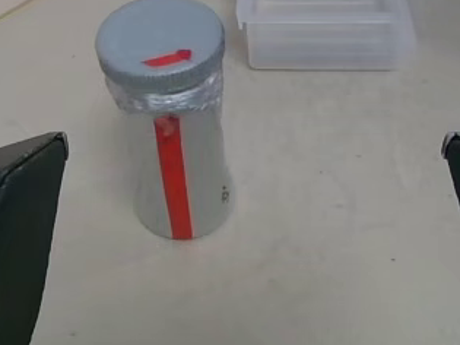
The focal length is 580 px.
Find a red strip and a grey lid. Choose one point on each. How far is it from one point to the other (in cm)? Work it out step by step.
Red strip: pixel (165, 124), depth ≈ 21.0 cm
Grey lid: pixel (159, 44), depth ≈ 20.3 cm
Offset across the image ≈ 2.8 cm
Depth offset = 21.0 − 20.3 = 0.7 cm
Total distance = √(offset across the image² + depth offset²) = √(2.8² + 0.7²) = 2.9 cm
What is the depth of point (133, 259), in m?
0.257
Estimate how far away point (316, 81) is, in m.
0.322
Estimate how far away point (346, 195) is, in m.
0.271
